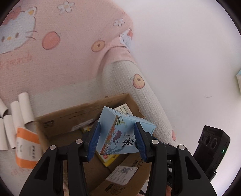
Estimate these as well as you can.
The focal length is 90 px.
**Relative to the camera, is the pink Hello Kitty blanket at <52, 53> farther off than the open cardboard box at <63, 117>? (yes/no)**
yes

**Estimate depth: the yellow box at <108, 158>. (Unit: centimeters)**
Somewhere near 31.3 centimeters.

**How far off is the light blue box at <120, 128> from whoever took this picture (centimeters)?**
I'd estimate 11.0 centimeters.

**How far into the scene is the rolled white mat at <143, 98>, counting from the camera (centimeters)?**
About 32.1 centimeters.

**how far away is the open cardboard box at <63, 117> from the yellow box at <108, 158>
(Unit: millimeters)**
Somewhere around 261 millimeters.

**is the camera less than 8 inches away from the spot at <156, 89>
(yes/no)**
no

